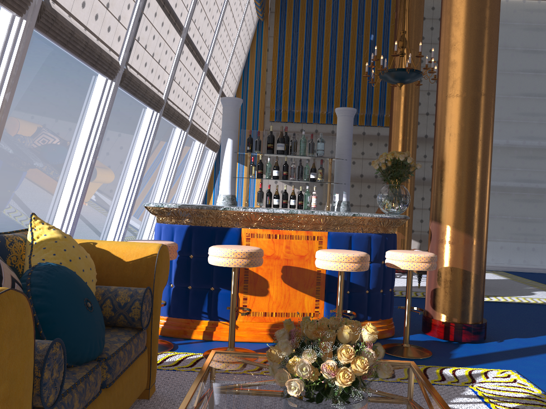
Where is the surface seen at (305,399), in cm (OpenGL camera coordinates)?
(11, -69, -172)

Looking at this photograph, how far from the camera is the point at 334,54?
10375 mm

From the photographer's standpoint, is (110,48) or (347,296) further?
(110,48)

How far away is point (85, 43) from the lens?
149 inches

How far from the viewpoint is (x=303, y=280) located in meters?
3.97

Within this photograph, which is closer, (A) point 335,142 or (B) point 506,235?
(A) point 335,142

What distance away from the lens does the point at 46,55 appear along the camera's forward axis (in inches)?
908

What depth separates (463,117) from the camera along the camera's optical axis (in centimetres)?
418

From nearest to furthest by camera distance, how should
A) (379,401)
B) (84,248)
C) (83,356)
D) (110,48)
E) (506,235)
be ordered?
(83,356) < (84,248) < (379,401) < (110,48) < (506,235)

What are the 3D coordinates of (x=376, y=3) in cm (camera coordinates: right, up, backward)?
(216, 420, -1035)

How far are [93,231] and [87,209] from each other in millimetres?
1206

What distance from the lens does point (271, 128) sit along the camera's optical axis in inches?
204

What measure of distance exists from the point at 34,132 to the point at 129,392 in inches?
900

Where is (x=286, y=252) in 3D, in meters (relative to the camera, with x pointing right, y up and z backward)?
(0.10, -0.38, -3.94)

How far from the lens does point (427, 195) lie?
10439 mm

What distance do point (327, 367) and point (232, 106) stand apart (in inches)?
155

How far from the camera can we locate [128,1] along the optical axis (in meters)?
4.40

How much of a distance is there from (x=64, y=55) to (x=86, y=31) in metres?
22.2

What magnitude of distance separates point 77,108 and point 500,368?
23.9 metres

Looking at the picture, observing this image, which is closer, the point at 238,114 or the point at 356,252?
the point at 356,252

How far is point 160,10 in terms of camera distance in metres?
5.16

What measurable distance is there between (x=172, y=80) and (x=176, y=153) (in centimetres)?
154

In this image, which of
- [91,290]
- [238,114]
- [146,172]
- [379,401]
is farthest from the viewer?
[146,172]
